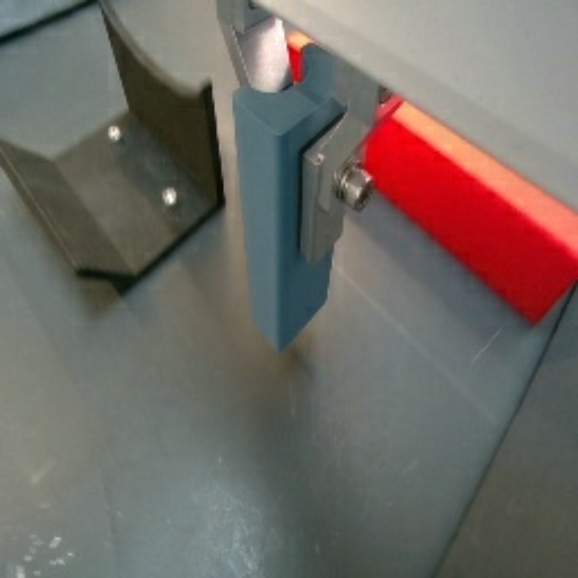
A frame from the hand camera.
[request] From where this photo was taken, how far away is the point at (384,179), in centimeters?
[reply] Around 26.3 centimeters
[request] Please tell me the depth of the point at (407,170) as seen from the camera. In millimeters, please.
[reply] Around 243 millimeters
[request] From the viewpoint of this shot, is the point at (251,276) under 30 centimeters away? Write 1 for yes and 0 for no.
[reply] 1
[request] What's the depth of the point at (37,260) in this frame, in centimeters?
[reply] Around 23.9 centimeters
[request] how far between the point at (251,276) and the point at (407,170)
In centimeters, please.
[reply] Around 13.8 centimeters
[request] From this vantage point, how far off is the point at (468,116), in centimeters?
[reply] Around 6.6 centimeters
